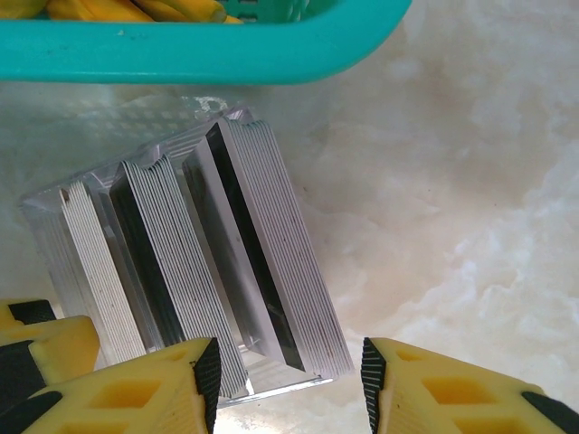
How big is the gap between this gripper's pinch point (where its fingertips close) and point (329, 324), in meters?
0.023

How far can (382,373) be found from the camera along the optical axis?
3.00 inches

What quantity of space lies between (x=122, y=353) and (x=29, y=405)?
78mm

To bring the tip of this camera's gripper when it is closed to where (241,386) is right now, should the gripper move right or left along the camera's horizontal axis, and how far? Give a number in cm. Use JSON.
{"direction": "left", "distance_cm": 1.7}

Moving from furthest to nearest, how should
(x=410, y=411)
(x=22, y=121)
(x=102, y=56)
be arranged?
(x=22, y=121) → (x=102, y=56) → (x=410, y=411)

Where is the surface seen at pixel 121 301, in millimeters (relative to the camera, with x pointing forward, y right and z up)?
(131, -62, -30)

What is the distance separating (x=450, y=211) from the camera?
0.188m

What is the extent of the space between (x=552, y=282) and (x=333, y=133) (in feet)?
0.466

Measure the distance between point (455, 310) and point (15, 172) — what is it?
24.5 centimetres

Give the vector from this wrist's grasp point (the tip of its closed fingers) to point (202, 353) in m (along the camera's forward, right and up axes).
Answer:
(-0.013, -0.020, 0.005)

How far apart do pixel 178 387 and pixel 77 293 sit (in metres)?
0.153

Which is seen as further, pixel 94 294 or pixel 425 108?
pixel 425 108

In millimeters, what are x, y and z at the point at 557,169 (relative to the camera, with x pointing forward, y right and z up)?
(187, 143, 27)

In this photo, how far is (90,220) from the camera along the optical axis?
0.430 feet

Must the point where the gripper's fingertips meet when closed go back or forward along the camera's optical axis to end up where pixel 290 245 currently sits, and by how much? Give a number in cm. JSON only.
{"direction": "forward", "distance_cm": 1.8}

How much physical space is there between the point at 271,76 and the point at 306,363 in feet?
0.281

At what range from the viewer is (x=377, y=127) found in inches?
7.35

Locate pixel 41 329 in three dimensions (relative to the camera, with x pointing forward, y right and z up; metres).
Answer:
(0.126, -0.089, -0.039)

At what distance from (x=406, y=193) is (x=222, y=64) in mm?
132

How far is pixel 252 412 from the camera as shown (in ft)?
0.621

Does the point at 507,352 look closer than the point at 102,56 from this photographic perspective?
No

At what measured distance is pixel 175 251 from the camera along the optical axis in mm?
122

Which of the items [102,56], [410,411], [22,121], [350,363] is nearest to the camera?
[410,411]

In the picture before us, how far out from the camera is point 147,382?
0.070 m

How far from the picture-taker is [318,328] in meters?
0.112

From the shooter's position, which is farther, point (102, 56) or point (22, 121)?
point (22, 121)

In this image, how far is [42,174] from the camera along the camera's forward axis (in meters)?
0.186
